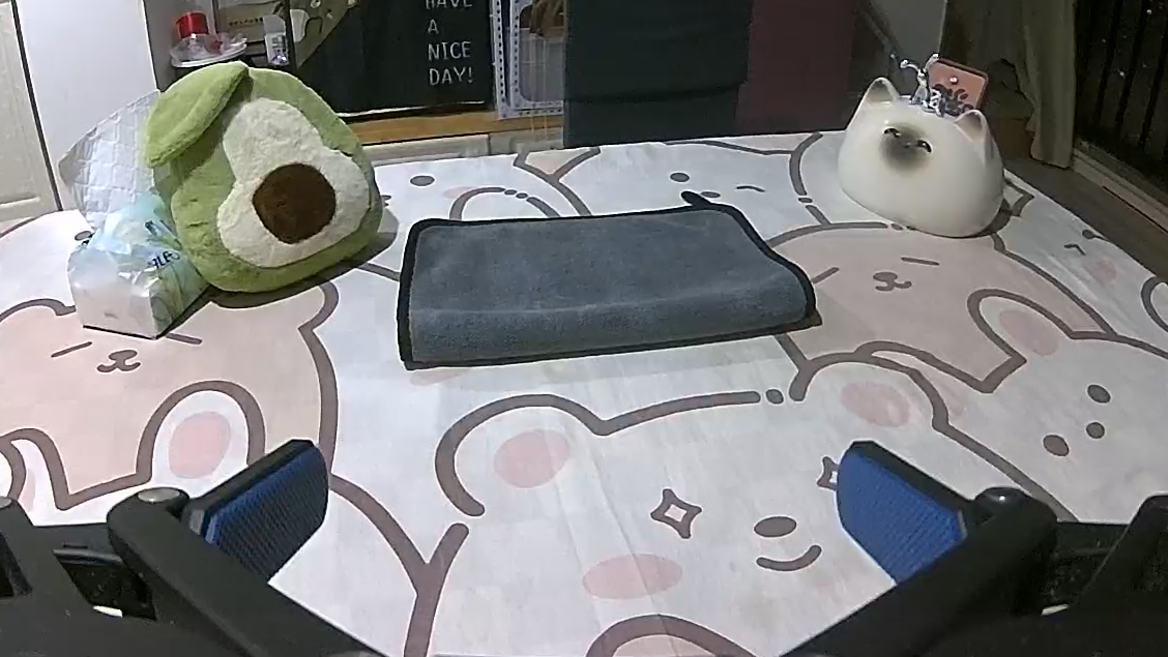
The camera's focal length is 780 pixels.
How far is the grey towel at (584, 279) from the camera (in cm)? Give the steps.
Real size ~ 30.0 cm
Edges: (397, 299), (787, 259)
Size in pixels = sqrt((787 - 397)**2 + (299 - 259)**2) = 392 px
Distance from the camera = focal length * real size / size in pixels = 780 * 30.0 / 392 = 59.7 cm
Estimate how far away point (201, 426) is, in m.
0.450
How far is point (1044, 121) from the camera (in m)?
2.735
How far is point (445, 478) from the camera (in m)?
0.425
